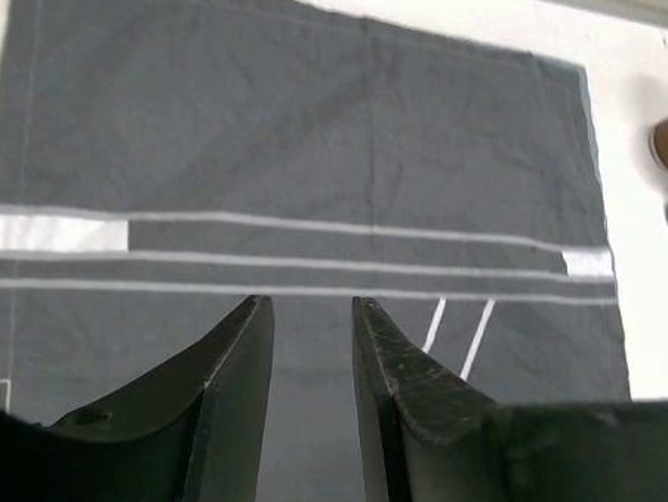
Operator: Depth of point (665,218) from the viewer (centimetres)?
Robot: Approximately 62.2 cm.
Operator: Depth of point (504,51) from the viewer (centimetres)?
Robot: Approximately 57.6 cm.
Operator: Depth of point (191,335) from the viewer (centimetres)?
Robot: Approximately 40.0 cm.
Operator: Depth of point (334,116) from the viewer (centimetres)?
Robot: Approximately 48.0 cm.
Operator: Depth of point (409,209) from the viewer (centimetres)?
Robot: Approximately 49.0 cm.
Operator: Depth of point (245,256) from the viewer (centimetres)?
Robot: Approximately 42.7 cm.
